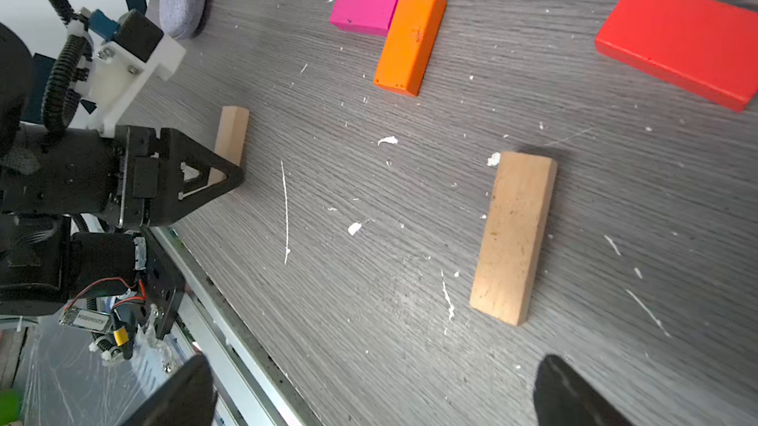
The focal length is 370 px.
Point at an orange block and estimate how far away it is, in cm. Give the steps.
Location: (420, 5)
Endpoints: (388, 33), (432, 47)
Span in pixels = √((432 - 388)² + (47 - 33)²) = 46 px
Physical span ≈ 3.1 cm
Distance = focal length · physical span / span in pixels = 370 · 3.1 / 46 = 24.9 cm
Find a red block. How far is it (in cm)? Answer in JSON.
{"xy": [710, 47], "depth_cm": 14.6}
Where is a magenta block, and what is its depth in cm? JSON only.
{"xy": [364, 5], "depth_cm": 26.5}
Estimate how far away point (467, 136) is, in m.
0.217
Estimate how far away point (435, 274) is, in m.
0.216
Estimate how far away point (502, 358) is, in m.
0.186
